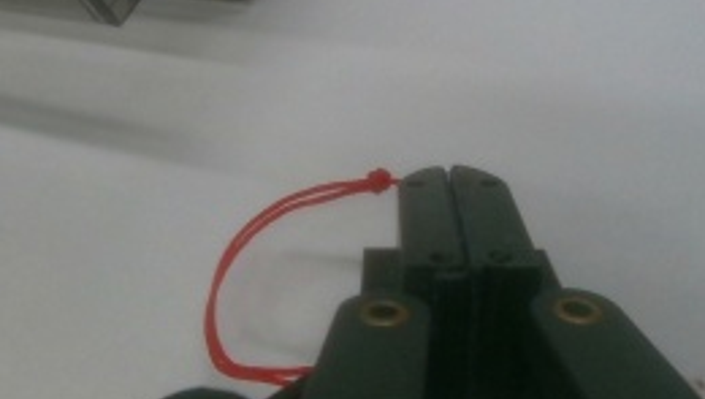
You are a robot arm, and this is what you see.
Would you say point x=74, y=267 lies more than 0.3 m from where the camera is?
No
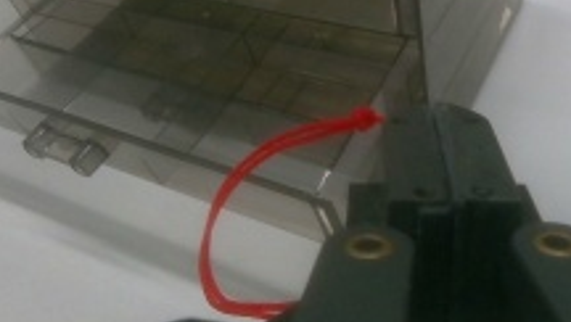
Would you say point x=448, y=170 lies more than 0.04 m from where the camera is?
Yes
